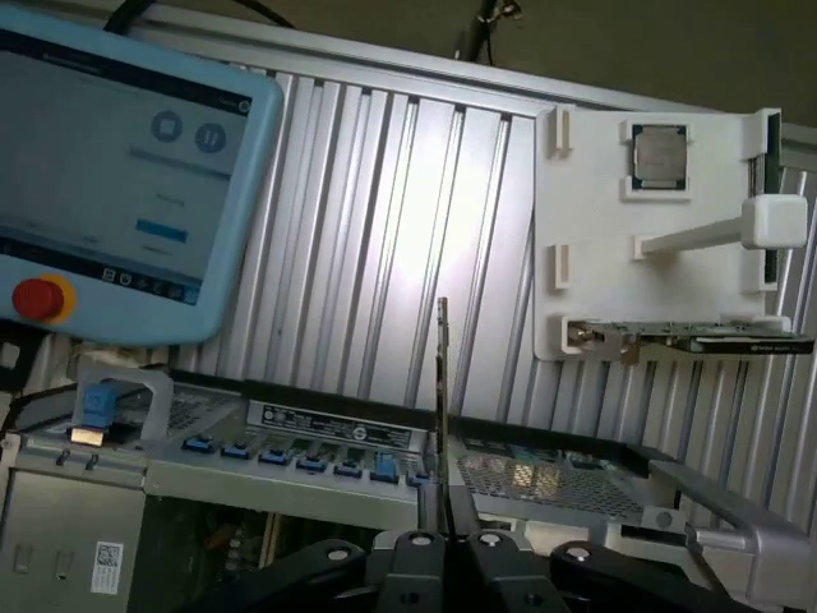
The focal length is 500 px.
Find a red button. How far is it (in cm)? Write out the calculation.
Position in the image: (38, 299)
Edges: (38, 279), (38, 319)
Size in pixels = 319 - 279 = 40 px
Physical size ≈ 2.9 cm
Distance = focal length × physical size / size in pixels = 500 × 2.9 / 40 = 36.2 cm
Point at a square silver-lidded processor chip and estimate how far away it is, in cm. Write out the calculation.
Position in the image: (659, 146)
Edges: (659, 125), (659, 188)
Size in pixels = 188 - 125 = 63 px
Physical size ≈ 5.2 cm
Distance = focal length × physical size / size in pixels = 500 × 5.2 / 63 = 41.3 cm
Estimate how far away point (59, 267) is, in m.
0.378
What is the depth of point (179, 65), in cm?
37.7
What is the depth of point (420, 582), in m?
0.089
